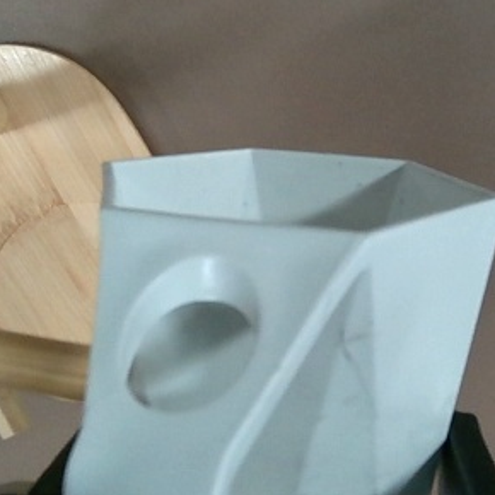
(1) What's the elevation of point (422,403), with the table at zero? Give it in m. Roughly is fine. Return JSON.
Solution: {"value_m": 0.27}
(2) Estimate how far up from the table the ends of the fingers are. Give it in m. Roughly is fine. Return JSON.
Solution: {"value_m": 0.25}
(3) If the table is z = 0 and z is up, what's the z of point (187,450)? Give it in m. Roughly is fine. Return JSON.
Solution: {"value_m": 0.29}
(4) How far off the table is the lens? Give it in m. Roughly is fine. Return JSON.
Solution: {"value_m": 0.39}
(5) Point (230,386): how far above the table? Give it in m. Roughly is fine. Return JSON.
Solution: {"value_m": 0.28}
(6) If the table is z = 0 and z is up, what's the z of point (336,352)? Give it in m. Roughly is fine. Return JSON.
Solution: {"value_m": 0.28}
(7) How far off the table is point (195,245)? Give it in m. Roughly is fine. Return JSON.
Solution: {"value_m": 0.27}
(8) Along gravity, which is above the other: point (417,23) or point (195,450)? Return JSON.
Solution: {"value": "point (195,450)"}
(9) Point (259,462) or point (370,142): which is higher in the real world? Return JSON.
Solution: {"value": "point (259,462)"}
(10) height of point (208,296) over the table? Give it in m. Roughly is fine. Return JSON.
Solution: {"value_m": 0.27}
